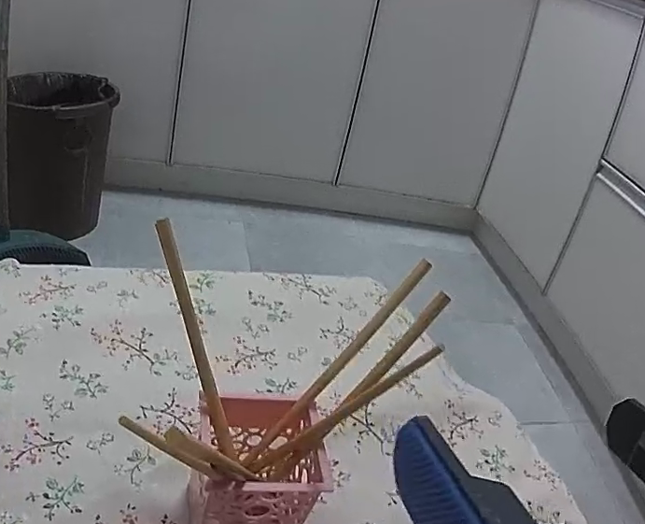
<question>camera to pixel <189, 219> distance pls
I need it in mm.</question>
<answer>roughly 1273 millimetres</answer>
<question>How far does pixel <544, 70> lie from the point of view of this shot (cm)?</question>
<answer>roughly 123.3 centimetres</answer>
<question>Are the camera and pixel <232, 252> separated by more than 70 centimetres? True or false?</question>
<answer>true</answer>
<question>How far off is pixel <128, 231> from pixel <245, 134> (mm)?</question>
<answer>roughly 350 millimetres</answer>
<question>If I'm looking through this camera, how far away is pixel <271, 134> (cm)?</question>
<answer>roughly 130.7 centimetres</answer>
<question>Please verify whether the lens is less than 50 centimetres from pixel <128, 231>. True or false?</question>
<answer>false</answer>
